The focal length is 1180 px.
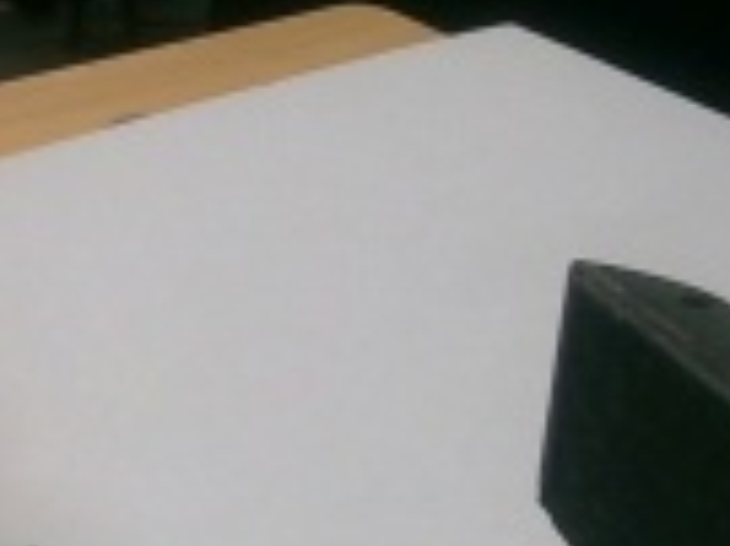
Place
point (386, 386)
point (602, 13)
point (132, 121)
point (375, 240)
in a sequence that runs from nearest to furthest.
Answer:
point (386, 386) → point (375, 240) → point (132, 121) → point (602, 13)

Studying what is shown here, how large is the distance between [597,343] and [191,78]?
545mm

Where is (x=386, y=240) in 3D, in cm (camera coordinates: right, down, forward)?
(0.6, -1.3, 47.2)

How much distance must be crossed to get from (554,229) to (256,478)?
0.703 ft

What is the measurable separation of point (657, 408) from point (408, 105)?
0.505 meters

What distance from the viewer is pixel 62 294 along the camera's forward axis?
39.3 cm

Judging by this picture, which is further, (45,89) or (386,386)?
(45,89)

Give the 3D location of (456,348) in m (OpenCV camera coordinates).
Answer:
(0.029, 0.026, 0.419)

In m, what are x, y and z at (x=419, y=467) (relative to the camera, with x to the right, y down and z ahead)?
(0.014, 0.058, 0.360)

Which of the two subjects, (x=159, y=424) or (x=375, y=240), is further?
(x=375, y=240)

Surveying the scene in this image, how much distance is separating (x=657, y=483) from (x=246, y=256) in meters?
0.355

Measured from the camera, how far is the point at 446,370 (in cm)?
40.7

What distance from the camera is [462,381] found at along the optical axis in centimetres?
40.3

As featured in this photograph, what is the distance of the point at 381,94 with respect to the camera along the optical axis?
0.596m

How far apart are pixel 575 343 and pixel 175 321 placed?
0.994 ft

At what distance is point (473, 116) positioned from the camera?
0.590 metres

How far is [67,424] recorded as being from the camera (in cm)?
33.8

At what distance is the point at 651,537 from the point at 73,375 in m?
0.286

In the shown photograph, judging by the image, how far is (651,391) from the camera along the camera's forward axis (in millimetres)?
93

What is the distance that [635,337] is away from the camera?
94mm

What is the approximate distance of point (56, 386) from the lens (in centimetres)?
35.1

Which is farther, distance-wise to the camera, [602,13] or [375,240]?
[602,13]

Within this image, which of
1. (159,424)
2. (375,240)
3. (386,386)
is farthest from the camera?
(375,240)
